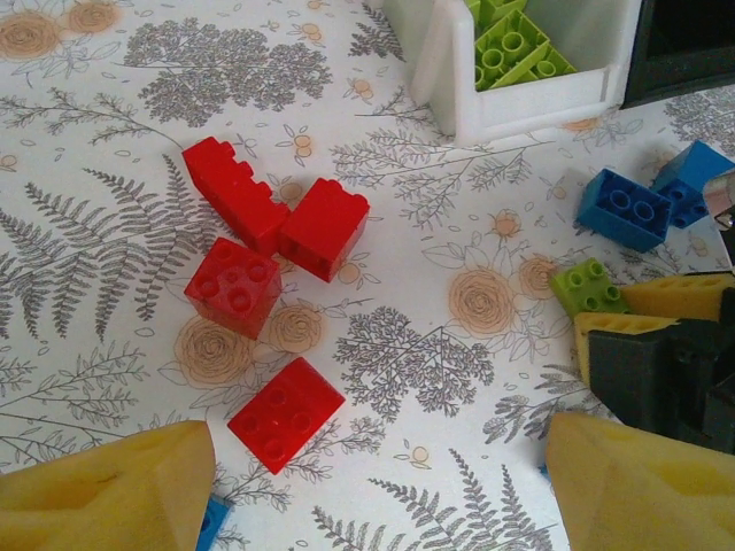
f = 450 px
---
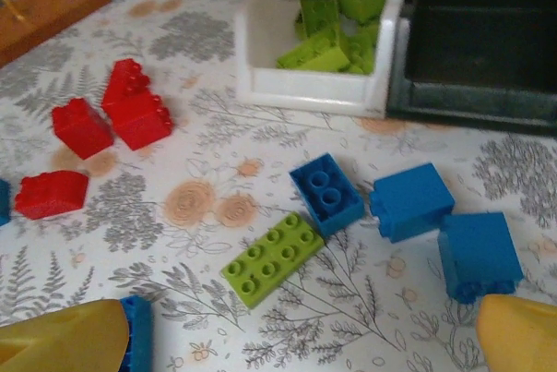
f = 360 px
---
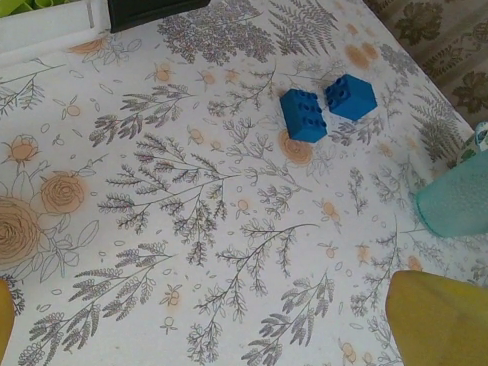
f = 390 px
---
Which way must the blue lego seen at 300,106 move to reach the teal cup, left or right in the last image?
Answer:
Right.
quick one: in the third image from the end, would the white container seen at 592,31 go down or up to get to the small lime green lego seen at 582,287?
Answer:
Down.
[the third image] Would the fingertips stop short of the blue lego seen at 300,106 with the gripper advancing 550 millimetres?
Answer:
No.
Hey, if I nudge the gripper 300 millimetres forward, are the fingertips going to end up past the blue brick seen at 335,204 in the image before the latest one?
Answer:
Yes.
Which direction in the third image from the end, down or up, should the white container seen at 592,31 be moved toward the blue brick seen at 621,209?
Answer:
Down.
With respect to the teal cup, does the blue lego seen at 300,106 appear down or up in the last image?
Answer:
Up.
